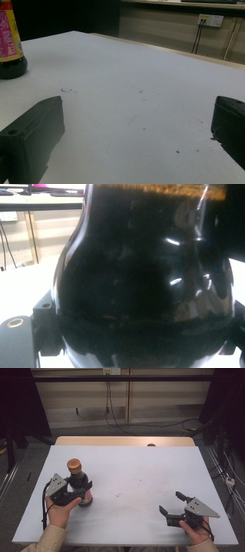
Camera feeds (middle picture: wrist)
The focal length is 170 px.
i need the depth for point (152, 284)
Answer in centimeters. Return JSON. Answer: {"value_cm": 6.1}
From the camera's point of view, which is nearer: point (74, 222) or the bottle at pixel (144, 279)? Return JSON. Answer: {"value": "bottle at pixel (144, 279)"}
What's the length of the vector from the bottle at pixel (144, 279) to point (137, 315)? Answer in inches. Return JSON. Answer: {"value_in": 0.5}
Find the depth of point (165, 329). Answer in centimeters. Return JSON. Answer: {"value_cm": 6.1}
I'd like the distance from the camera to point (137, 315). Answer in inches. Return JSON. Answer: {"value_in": 2.4}
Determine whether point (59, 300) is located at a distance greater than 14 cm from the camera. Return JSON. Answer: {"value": false}
